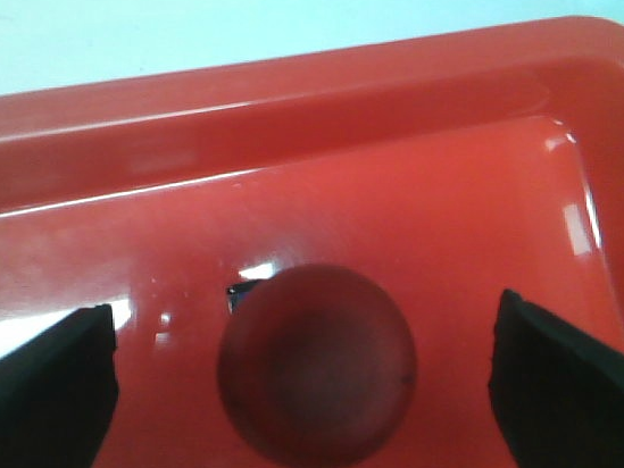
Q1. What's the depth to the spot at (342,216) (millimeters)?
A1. 182 millimeters.

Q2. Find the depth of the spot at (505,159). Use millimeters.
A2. 195 millimeters.

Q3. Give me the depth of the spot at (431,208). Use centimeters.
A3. 18.8 centimeters.

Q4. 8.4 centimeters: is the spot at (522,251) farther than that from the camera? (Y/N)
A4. Y.

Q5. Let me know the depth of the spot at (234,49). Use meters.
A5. 0.183 meters.

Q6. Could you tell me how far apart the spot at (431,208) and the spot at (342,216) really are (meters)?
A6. 0.031 meters.

